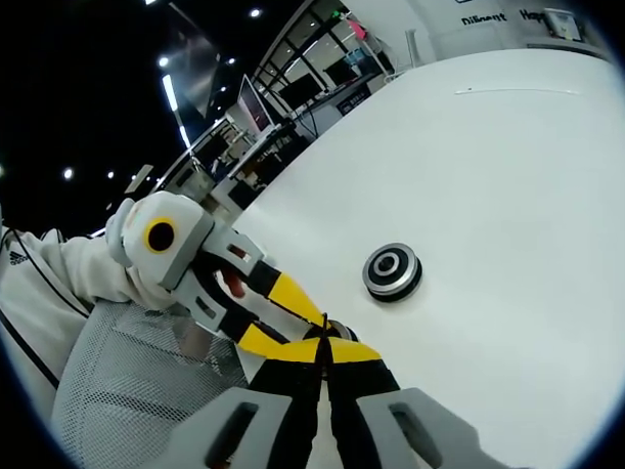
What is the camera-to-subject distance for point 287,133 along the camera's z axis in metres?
0.820

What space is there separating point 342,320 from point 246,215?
47.4 centimetres

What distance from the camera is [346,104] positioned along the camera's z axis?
1902 millimetres

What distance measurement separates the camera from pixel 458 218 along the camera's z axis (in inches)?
5.77

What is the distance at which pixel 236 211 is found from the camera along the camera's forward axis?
4005 mm

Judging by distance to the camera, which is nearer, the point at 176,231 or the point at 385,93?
the point at 176,231

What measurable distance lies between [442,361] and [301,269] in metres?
0.176

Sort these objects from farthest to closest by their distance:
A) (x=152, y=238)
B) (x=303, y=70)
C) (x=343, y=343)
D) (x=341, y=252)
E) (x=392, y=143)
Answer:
1. (x=303, y=70)
2. (x=392, y=143)
3. (x=341, y=252)
4. (x=152, y=238)
5. (x=343, y=343)

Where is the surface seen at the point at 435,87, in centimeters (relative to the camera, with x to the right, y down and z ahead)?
(30.8, -37.4, 38.9)

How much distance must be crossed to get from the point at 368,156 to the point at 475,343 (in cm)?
31.1

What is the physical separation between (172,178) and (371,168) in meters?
6.085

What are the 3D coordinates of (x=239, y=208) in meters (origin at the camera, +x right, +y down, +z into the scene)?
(-1.395, -0.501, 3.981)

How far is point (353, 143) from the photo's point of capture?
422mm

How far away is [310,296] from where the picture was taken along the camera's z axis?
201 millimetres

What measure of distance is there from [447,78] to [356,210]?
52.9 cm

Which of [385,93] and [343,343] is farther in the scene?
[385,93]

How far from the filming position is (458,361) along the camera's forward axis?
8.4 centimetres

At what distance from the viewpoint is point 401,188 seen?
0.221 metres

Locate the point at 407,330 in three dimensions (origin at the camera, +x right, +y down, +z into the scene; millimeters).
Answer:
(61, 61, 120)

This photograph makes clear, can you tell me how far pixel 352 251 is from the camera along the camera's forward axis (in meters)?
0.207

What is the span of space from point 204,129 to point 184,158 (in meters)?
0.917

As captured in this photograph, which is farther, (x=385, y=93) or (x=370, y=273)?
(x=385, y=93)

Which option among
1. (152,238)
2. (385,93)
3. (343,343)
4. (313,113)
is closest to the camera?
(343,343)
